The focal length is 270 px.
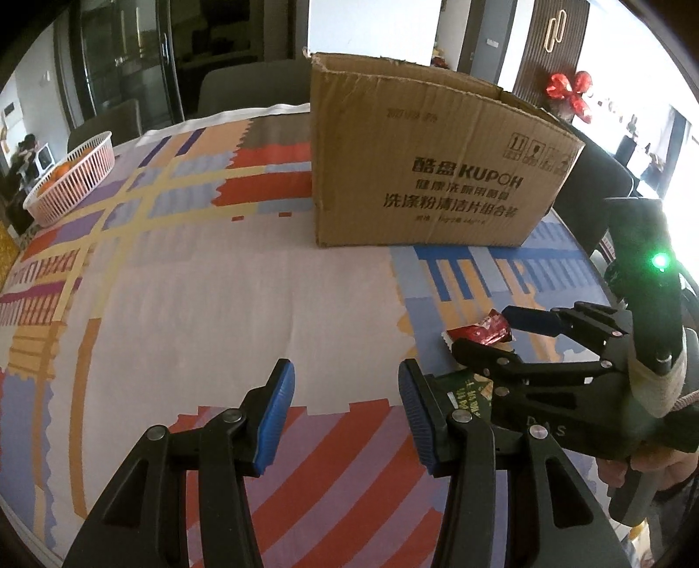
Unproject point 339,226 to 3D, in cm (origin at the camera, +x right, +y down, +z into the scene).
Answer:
(-0.6, -5.8, 21.5)

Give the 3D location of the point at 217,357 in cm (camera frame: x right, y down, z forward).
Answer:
(-9.3, 4.4, 17.5)

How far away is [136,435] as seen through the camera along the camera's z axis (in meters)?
0.132

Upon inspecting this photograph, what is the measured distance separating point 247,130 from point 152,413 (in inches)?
18.51

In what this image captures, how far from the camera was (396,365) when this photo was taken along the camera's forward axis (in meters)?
0.182

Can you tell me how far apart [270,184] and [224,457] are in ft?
0.991

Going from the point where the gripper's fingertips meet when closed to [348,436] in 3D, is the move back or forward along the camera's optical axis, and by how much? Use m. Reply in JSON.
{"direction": "forward", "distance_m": 0.023}

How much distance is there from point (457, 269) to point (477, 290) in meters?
0.028

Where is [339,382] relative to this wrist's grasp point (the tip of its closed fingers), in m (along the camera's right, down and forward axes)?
(-0.004, 0.022, 0.043)

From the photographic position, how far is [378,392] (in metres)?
0.171

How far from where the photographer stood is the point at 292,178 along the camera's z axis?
30.4cm

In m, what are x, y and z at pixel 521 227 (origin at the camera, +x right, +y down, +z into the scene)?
(0.183, -0.073, 0.230)

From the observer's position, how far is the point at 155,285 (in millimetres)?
204

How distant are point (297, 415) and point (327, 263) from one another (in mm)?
127

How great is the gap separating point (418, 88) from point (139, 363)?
0.277 meters

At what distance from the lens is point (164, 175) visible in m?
0.315

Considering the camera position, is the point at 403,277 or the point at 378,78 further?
the point at 403,277

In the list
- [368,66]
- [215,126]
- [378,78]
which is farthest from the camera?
[215,126]

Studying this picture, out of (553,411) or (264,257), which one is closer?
(553,411)

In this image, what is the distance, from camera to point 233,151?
1.145ft

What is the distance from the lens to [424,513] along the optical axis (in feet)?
0.407

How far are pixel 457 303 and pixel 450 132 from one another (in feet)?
0.452

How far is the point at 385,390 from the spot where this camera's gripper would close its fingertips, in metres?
0.057

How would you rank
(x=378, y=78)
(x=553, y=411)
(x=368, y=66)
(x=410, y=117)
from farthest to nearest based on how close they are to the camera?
1. (x=368, y=66)
2. (x=410, y=117)
3. (x=378, y=78)
4. (x=553, y=411)

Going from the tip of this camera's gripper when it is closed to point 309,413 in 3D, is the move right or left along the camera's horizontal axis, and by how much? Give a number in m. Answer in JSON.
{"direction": "left", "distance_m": 0.023}

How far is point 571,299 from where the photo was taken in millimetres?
230
